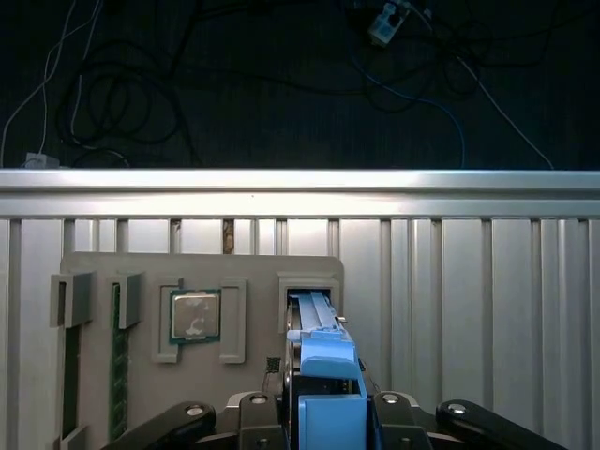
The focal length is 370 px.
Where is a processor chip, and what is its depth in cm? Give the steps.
Location: (195, 315)
Endpoints: (169, 316), (219, 316)
Apparent size = 219 − 169 = 50 px
Real size ≈ 3.5 cm
Depth = focal length × real size / apparent size = 370 × 3.5 / 50 = 25.9 cm
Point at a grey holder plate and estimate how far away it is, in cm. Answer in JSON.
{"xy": [142, 275], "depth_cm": 26.6}
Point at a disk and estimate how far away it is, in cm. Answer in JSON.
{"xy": [322, 349], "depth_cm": 12.4}
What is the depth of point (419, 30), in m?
1.109
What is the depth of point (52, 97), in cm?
109.0
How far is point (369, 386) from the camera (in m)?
0.117
